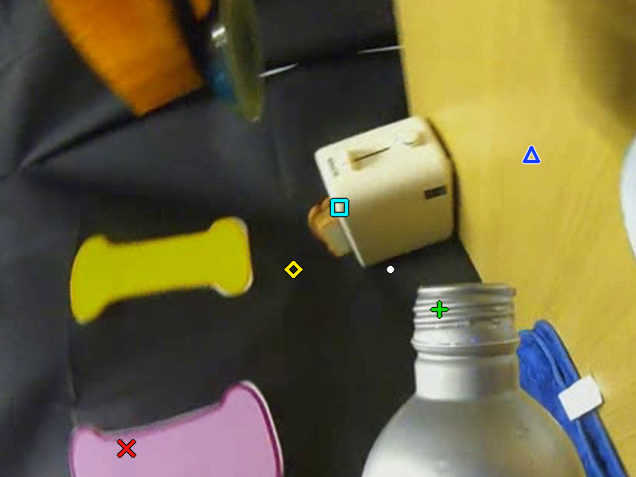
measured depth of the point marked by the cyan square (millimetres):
676
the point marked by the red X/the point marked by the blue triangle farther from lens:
point marked by the red X
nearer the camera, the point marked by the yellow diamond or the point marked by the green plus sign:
point marked by the green plus sign
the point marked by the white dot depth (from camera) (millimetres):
725
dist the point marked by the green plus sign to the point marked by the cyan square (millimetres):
569
